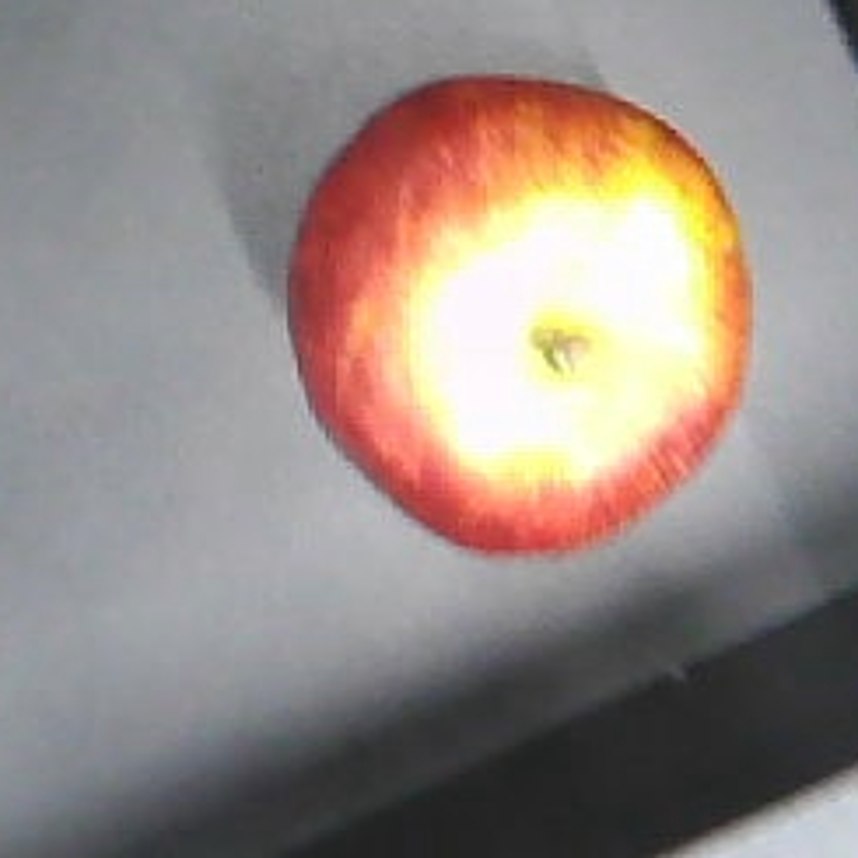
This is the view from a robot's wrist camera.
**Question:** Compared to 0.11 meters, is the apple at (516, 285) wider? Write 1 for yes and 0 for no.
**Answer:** 0

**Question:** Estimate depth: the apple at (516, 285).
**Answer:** 23.8 centimeters.

